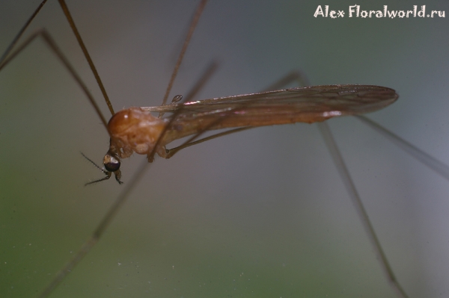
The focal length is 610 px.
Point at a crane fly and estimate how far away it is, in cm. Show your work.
Pixel: (235, 114)
Endpoints: (111, 137), (392, 89)
Size in the image = sqrt((392 - 111)^2 + (137 - 89)^2) = 285 px
Actual size: about 1.4 cm
Depth = focal length * actual size / size in the image = 610 * 1.4 / 285 = 3.0 cm
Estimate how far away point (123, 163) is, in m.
0.032
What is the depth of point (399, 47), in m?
0.035
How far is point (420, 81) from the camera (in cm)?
3.4
